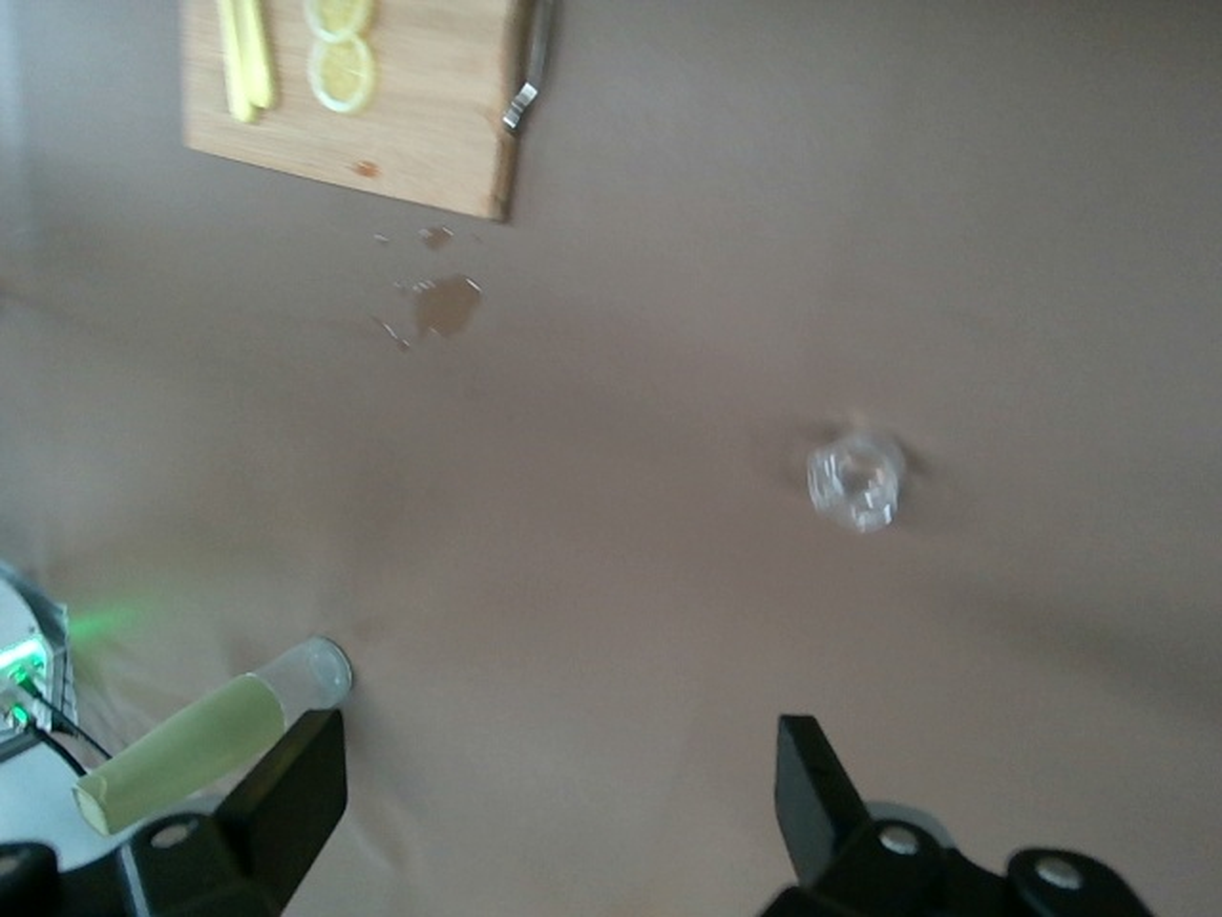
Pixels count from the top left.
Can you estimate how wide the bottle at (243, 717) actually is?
0.064 metres.
